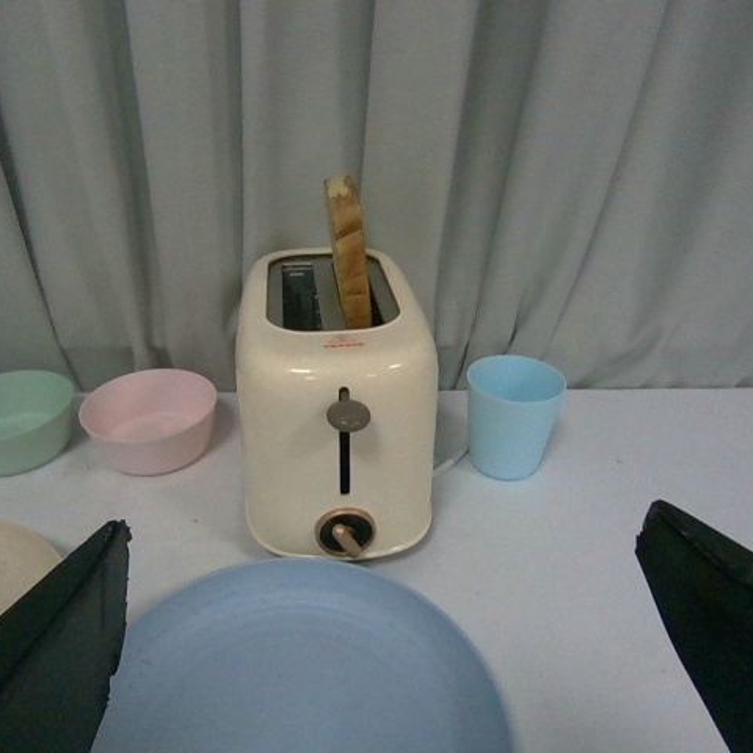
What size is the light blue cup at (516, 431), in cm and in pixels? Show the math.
Real span ~ 10.0 cm
Endpoints: (516, 356), (516, 479)
Apparent span = 479 - 356 = 123 px
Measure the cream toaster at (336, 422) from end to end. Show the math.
Real span ~ 18.8 cm
Endpoints: (336, 287), (336, 556)
Apparent span = 556 - 287 = 269 px
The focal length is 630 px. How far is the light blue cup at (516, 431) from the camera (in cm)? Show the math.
Distance = focal length * real span / apparent span = 630 * 10.0 / 123 = 51.2 cm
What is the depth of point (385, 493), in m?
0.394
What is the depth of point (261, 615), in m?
0.391
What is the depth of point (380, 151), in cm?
47.8
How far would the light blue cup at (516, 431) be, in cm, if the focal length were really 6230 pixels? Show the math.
Distance = focal length * real span / apparent span = 6230 * 10.0 / 123 = 506.5 cm
